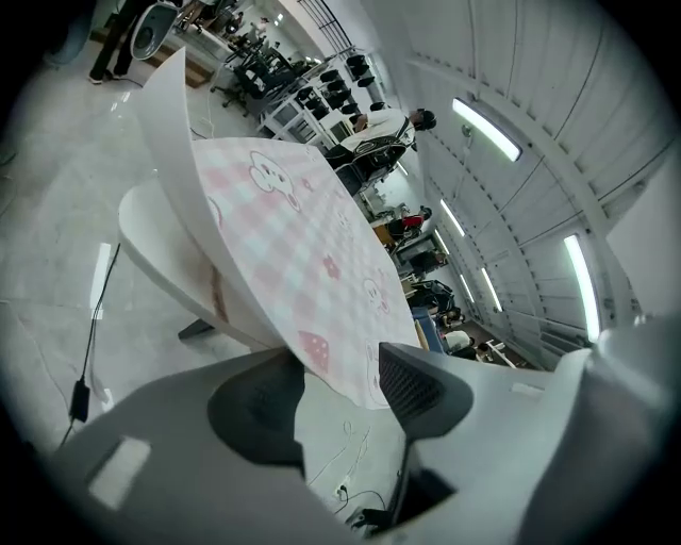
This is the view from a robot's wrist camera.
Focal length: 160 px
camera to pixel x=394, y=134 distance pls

35.7 in, roughly.

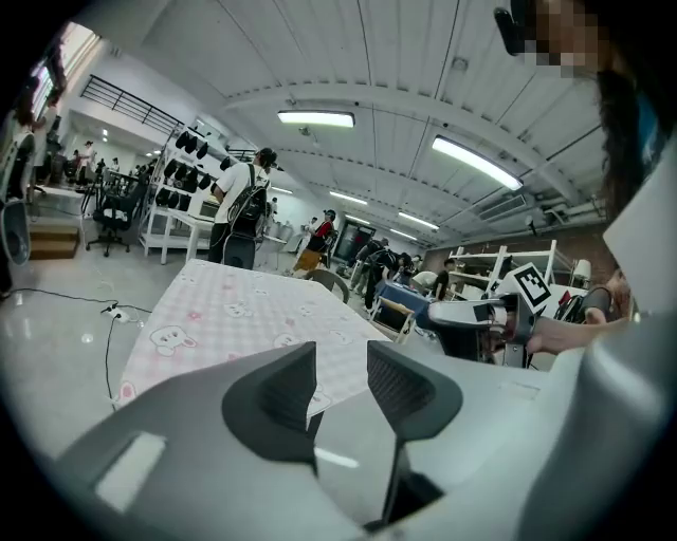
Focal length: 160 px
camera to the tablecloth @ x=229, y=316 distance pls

14.3 in, roughly.

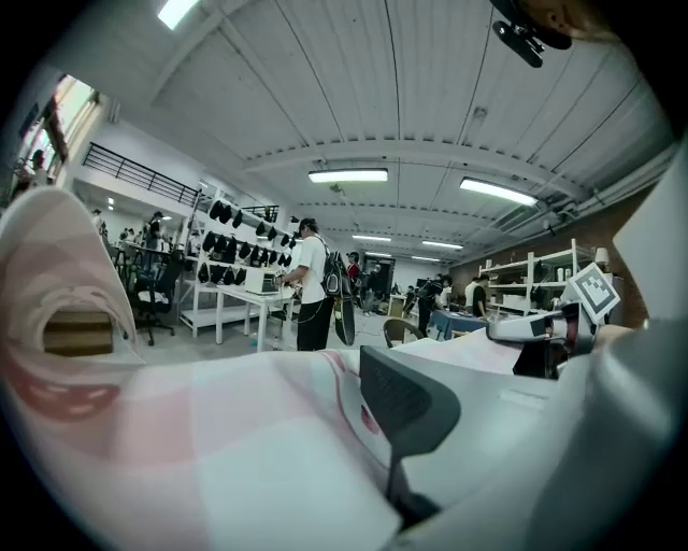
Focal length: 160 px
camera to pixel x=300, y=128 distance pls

62.4 in, roughly.

